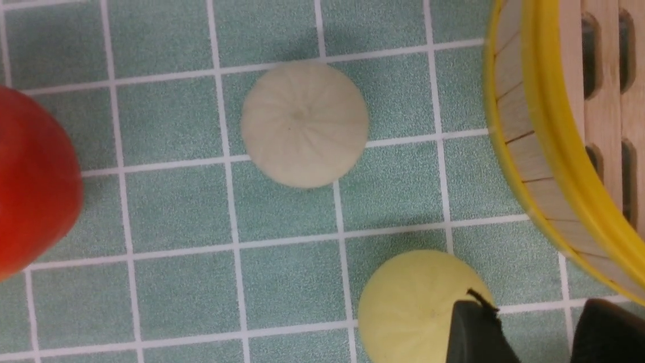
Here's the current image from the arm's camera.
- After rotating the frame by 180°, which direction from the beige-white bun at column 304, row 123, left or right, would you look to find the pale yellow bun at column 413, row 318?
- left
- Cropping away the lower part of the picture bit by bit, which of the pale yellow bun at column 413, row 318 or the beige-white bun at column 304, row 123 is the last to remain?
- the beige-white bun
